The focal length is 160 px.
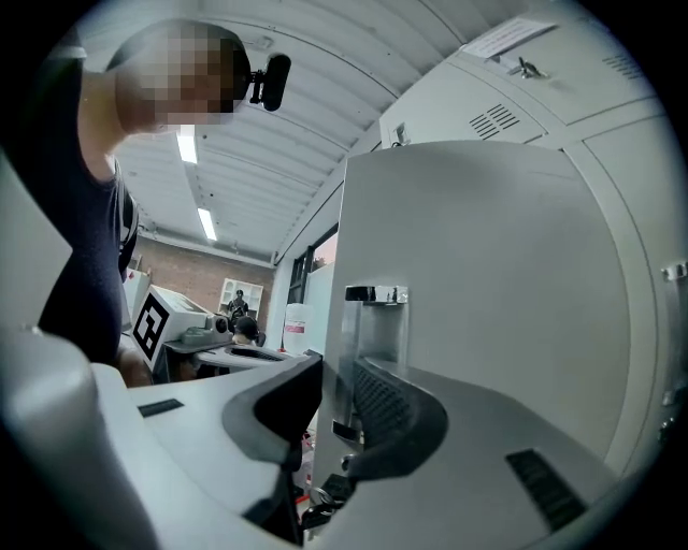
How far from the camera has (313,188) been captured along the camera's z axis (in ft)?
6.71

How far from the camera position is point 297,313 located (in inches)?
54.83

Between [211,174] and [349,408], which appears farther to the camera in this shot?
[211,174]

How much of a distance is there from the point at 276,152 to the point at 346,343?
2126 mm

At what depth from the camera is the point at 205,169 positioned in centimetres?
157.6

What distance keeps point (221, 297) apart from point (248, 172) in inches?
123.97

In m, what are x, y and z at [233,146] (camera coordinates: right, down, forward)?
(-1.227, -1.487, 1.346)

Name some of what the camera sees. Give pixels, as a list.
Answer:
- door (484, 280)

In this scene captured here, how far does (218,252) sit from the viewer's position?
358.7cm

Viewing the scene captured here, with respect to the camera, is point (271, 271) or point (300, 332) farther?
point (271, 271)

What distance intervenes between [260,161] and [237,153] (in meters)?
0.31

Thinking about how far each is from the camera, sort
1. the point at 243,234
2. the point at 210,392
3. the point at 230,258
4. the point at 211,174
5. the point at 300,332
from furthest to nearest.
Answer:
the point at 230,258 → the point at 243,234 → the point at 211,174 → the point at 300,332 → the point at 210,392

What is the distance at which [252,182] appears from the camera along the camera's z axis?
6.241 feet

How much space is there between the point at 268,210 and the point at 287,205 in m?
0.39

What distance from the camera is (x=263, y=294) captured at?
4.13 metres

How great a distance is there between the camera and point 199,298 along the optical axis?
331.9 cm

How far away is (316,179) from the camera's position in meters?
1.89

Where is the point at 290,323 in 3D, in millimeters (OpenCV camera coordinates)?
(-451, 411, 1371)
